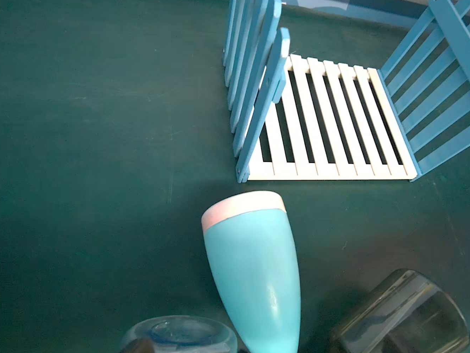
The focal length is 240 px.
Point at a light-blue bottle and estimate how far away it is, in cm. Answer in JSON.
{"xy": [245, 224], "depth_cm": 19.5}
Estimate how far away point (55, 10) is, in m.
0.305
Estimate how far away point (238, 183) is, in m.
0.291
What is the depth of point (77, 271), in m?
0.215
